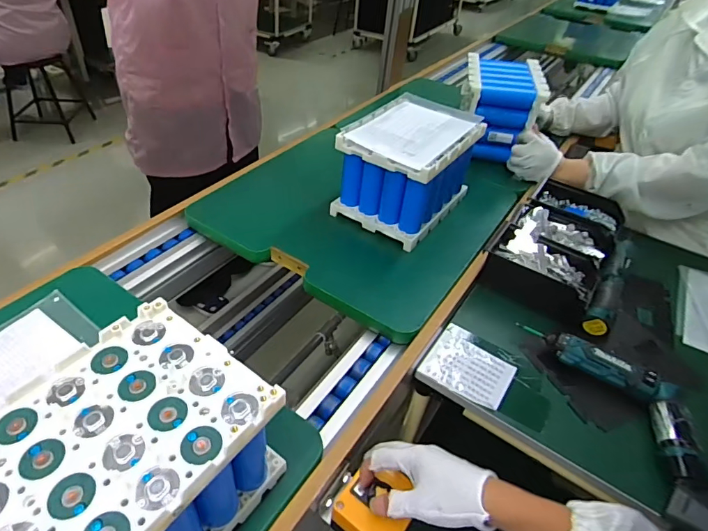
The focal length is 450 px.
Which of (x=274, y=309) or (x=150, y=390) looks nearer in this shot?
(x=150, y=390)

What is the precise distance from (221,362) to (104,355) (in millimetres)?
110

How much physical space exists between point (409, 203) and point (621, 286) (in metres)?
0.377

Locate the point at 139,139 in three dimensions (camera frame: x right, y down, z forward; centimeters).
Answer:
(-62.3, -36.4, 123.9)

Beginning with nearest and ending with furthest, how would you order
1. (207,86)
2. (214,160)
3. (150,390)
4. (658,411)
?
(150,390), (658,411), (207,86), (214,160)

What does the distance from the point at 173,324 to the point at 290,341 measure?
83.2 centimetres

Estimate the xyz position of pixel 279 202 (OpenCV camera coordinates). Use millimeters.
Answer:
(-154, -129, 898)

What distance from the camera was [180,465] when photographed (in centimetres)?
33.4

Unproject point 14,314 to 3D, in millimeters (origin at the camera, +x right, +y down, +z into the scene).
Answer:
(-492, 71, 605)

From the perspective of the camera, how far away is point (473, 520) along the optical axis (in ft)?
1.359

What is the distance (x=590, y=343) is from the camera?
26.94 inches

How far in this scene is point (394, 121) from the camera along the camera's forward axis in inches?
32.59

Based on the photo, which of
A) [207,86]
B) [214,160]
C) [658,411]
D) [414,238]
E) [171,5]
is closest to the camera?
[658,411]

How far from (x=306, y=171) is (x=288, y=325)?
0.464 metres

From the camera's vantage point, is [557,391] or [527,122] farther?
[527,122]

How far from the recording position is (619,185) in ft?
3.140

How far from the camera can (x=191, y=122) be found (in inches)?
48.02

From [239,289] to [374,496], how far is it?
1.431 metres

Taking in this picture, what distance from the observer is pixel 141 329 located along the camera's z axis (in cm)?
42.6

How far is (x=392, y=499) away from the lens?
1.454 ft

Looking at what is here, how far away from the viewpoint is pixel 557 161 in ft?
3.276

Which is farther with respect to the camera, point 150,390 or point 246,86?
point 246,86
